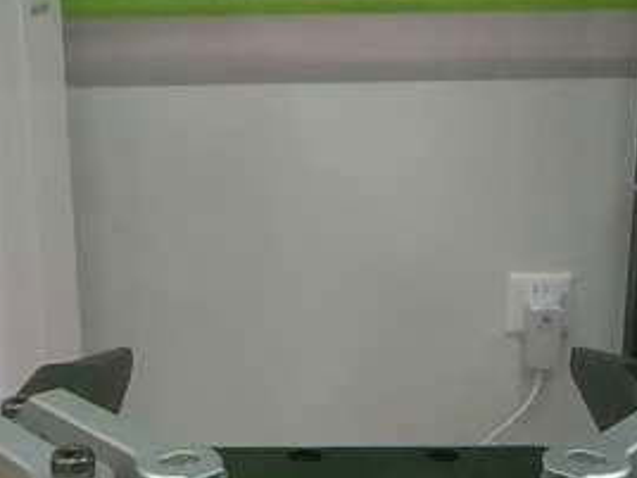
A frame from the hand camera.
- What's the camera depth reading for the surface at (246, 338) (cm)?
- 127.5 cm
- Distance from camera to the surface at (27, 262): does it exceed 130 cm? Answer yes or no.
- no
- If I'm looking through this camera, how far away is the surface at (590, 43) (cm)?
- 116.1 cm
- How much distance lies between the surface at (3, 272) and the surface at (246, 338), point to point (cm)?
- 56.2 cm
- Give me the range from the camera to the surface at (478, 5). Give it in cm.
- 114.2 cm
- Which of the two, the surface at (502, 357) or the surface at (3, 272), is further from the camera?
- the surface at (502, 357)
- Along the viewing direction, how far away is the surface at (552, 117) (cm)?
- 119.0 cm
